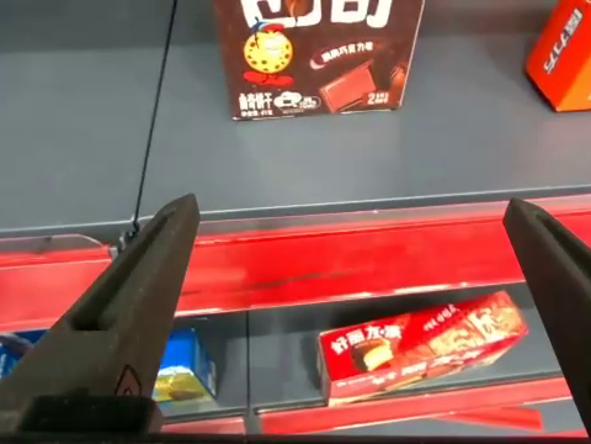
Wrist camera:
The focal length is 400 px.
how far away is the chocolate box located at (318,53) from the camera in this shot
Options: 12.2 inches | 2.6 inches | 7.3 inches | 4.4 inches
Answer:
7.3 inches
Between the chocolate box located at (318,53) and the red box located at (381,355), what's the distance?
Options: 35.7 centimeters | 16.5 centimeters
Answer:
35.7 centimeters
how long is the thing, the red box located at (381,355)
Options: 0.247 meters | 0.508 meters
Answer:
0.247 meters
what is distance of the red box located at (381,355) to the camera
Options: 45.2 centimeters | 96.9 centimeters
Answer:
45.2 centimeters
